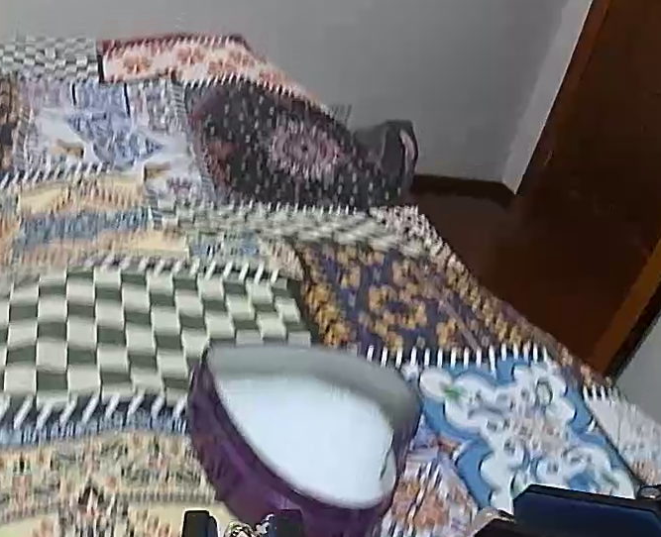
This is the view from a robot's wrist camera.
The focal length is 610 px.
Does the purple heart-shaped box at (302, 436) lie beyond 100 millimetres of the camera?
Yes.
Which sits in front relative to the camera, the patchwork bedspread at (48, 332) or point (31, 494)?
point (31, 494)
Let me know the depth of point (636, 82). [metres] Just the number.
1.791
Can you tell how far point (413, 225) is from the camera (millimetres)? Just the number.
702
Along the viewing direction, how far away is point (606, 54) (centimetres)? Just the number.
189.1
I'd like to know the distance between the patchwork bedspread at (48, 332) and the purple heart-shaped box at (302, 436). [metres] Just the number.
0.131
